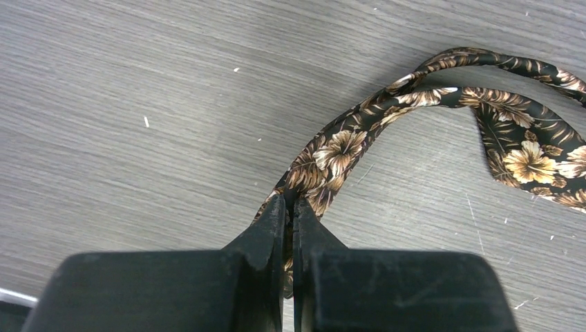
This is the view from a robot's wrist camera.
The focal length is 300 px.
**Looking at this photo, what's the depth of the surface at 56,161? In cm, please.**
20.6

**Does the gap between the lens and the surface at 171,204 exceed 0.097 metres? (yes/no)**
Yes.

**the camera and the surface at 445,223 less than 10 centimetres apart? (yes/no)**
No.

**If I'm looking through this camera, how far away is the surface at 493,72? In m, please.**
0.175

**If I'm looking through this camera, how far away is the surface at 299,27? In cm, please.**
17.4

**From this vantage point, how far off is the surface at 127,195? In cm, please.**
21.0

